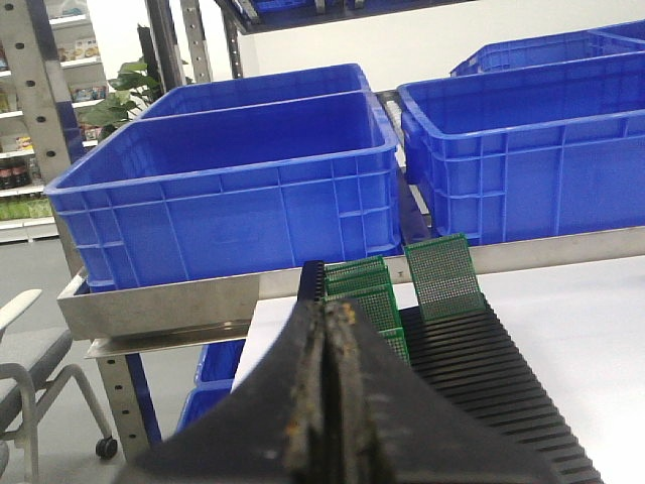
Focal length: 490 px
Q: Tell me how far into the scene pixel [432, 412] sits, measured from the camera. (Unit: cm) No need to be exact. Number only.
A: 7
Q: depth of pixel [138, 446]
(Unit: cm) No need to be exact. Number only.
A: 88
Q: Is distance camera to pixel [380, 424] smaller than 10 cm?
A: Yes.
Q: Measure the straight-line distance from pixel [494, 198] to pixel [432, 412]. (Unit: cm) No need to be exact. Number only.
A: 57
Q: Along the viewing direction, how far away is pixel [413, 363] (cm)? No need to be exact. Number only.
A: 41
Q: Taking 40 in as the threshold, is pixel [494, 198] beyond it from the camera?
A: No.
